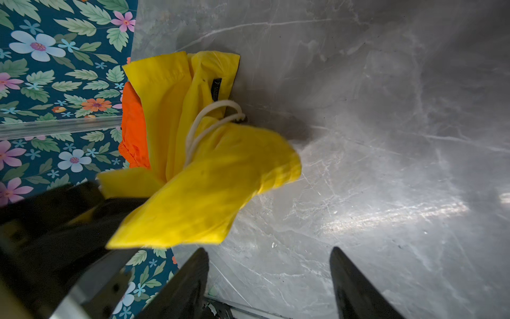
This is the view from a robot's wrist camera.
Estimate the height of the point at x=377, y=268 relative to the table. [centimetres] 0 cm.
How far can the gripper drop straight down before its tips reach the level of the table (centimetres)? 13 cm.
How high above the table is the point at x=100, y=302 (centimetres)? 20 cm.
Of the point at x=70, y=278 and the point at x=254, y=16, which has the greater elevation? The point at x=70, y=278.
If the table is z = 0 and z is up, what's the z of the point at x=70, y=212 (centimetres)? 20 cm.
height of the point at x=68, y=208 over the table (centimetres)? 20 cm.
